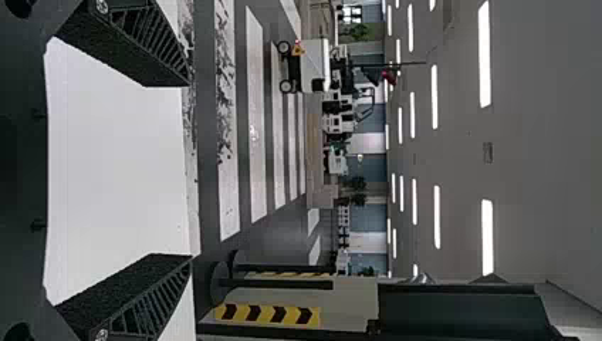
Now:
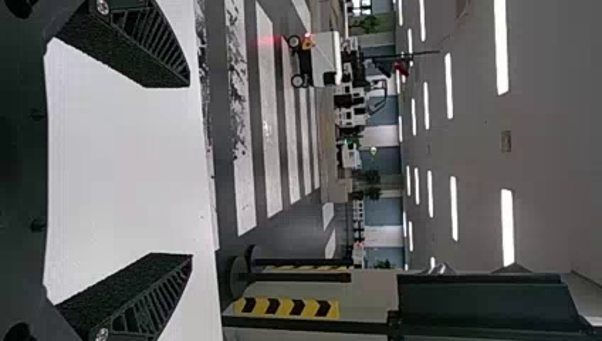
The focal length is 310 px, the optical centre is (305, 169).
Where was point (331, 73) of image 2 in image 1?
[320, 79]
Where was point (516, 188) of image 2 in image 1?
[496, 198]
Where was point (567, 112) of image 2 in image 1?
[544, 127]
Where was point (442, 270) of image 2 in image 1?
[422, 280]
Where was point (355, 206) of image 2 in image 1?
[341, 212]
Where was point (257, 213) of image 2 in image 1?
[241, 219]
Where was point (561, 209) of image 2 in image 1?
[538, 220]
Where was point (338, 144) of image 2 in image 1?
[325, 150]
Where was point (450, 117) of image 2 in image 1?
[436, 127]
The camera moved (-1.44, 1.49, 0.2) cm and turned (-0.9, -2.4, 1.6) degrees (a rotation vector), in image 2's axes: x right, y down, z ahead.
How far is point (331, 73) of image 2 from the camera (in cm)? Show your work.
In image 1: (320, 79)
Lens distortion: small
Without the rotation = (320, 79) rotated by (0.9, 2.4, -1.6) degrees = (331, 73)
Shift in x = 331 - 331 = 0 px, too small to triangulate
Depth by eye ≈ 434.9 cm
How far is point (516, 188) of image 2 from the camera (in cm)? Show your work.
In image 1: (496, 198)
Lens distortion: small
Without the rotation = (496, 198) rotated by (0.9, 2.4, -1.6) degrees = (515, 188)
Shift in x = 515 - 516 = -1 px, too small to triangulate
Depth by eye ≈ 349.1 cm
